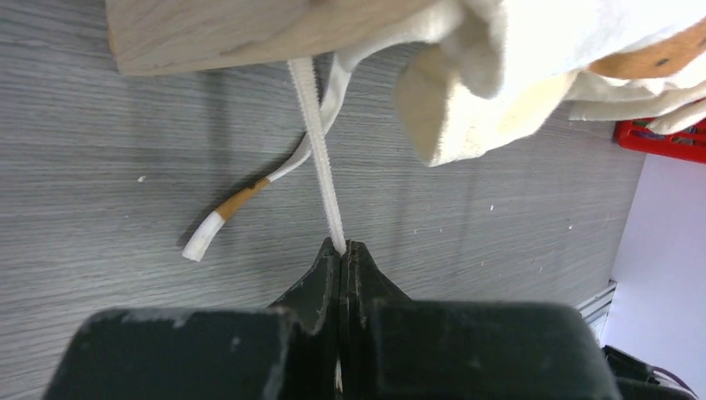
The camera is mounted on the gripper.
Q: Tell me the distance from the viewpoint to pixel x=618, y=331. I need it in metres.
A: ~0.767 m
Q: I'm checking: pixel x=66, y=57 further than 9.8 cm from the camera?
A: Yes
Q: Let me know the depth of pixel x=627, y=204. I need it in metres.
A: ~0.677 m
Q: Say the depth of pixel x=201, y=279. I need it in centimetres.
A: ~19.6 cm
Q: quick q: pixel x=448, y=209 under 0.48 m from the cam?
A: Yes
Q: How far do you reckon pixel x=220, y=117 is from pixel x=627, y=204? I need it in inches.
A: ~30.4 in
